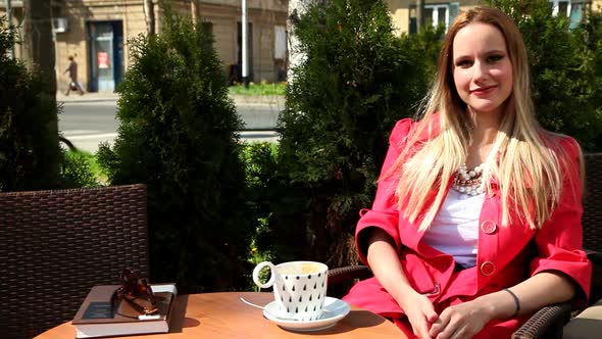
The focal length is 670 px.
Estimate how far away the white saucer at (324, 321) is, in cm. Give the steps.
Edge pixels: (263, 316), (350, 308)
Real size ~ 23.6 cm
Apparent size = sqrt((350 - 263)**2 + (316 - 308)**2) = 87 px
Depth = focal length * real size / apparent size = 670 * 23.6 / 87 = 181.7 cm
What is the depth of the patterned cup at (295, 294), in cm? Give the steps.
Edge pixels: (252, 278), (327, 278)
Real size ~ 20.2 cm
Apparent size = 327 - 252 = 75 px
Depth = focal length * real size / apparent size = 670 * 20.2 / 75 = 180.5 cm
